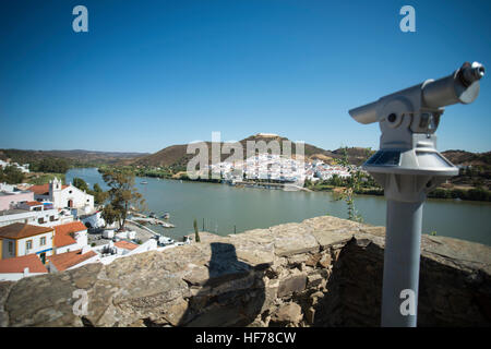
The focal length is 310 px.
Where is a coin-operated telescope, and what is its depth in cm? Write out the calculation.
Position in the image: (410, 176)
Edge pixels: (388, 324), (428, 80)
Size in the image = √((428 − 388)² + (324 − 80)²) = 247 px
Real size ≈ 97.6 cm
Distance = focal length × real size ÷ size in the image = 310 × 97.6 ÷ 247 = 122.5 cm
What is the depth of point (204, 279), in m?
1.377
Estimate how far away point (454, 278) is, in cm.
167.7
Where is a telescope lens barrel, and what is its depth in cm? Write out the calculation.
Position in the image: (430, 93)
Edge pixels: (351, 116), (483, 75)
Size in the image = √((483 − 351)² + (116 − 75)²) = 138 px
Real size ≈ 48.7 cm
Distance = focal length × real size ÷ size in the image = 310 × 48.7 ÷ 138 = 109.4 cm
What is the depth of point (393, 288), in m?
1.308
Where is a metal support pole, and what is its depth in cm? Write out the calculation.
Position in the image: (402, 263)
Edge pixels: (397, 326), (405, 202)
Size in the image = √((405 − 397)² + (326 − 202)²) = 124 px
Real size ≈ 52.0 cm
Distance = focal length × real size ÷ size in the image = 310 × 52.0 ÷ 124 = 130.0 cm
